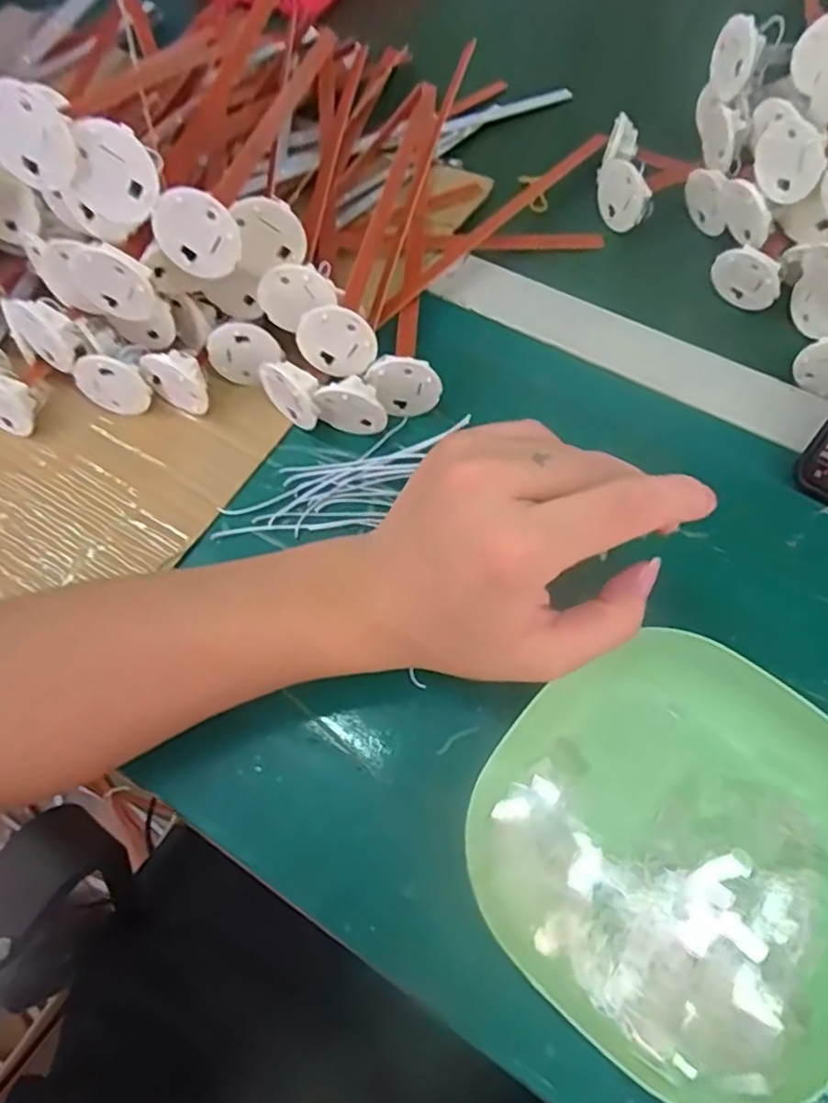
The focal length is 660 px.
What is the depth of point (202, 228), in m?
0.29
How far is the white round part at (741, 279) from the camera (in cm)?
37.5
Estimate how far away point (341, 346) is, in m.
0.32
